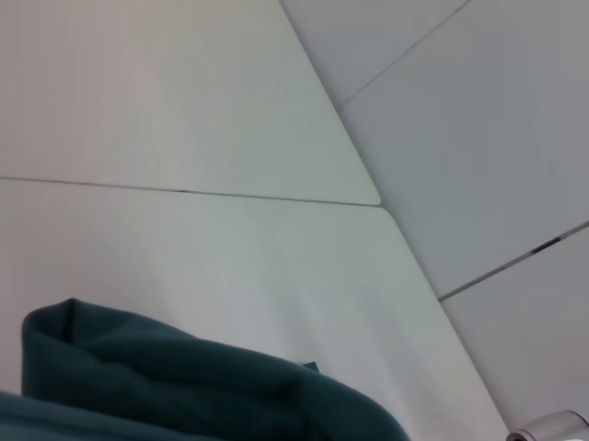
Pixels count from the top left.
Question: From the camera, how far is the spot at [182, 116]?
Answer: Around 63.1cm.

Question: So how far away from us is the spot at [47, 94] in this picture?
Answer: Around 49.7cm.

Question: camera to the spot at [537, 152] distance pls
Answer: Around 78.7cm.

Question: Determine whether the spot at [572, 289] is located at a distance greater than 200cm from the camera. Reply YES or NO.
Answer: NO.

